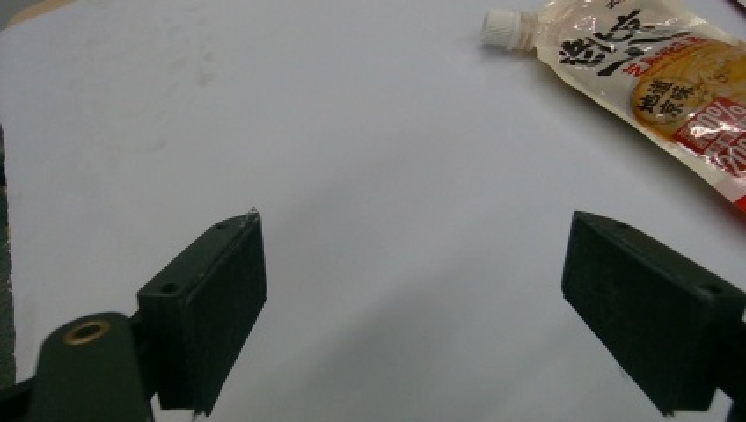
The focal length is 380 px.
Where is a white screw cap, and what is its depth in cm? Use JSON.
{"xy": [500, 27], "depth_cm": 20.4}
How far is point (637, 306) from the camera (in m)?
0.07
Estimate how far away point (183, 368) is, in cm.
6.5
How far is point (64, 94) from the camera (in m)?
0.25
